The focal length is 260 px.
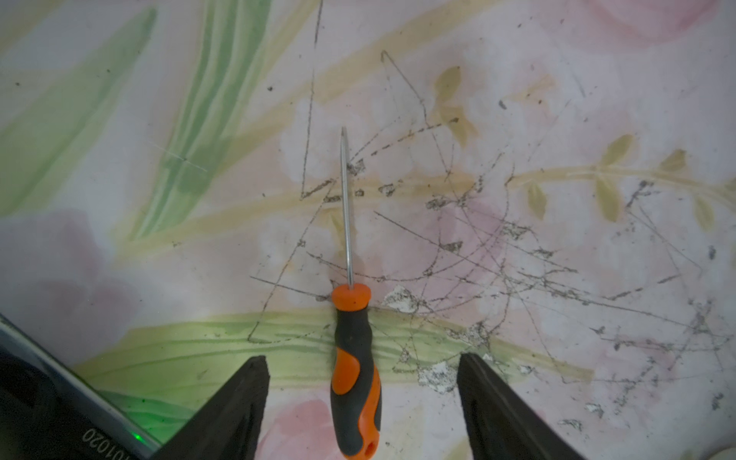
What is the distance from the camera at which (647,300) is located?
0.174 metres

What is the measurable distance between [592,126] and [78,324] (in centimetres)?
28.9

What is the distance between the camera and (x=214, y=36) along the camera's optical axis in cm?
11.7

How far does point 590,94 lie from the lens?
15.1 cm

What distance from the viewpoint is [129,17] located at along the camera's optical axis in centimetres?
11.1

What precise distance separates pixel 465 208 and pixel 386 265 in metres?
0.054

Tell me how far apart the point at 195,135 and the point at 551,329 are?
226 mm

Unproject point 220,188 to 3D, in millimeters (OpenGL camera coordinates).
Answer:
(-68, 16, -124)

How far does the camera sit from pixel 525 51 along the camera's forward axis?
14.1 cm

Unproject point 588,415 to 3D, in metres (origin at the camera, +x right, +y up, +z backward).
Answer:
(0.154, -0.123, -0.176)

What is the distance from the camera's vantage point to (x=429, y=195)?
0.464ft

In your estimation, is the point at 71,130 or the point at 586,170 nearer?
the point at 71,130

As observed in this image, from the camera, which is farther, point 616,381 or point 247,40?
point 616,381

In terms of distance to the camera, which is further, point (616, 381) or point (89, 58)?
point (616, 381)

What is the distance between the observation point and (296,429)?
143mm

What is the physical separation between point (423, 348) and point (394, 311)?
2.9 centimetres

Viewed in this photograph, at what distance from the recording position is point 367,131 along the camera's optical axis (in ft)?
0.434
